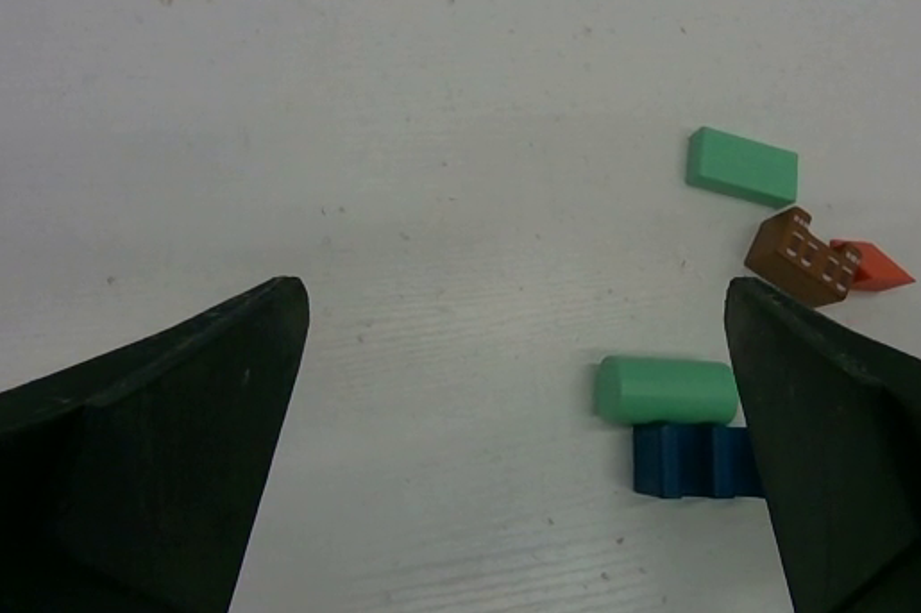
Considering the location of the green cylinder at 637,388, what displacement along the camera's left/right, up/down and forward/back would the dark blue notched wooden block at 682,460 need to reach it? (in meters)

left 0.019 meters, up 0.031 meters and forward 0.001 meters

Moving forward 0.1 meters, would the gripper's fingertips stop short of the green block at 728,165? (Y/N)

Y

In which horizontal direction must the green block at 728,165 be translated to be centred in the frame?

left

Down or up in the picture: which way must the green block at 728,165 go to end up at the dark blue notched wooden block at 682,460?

down

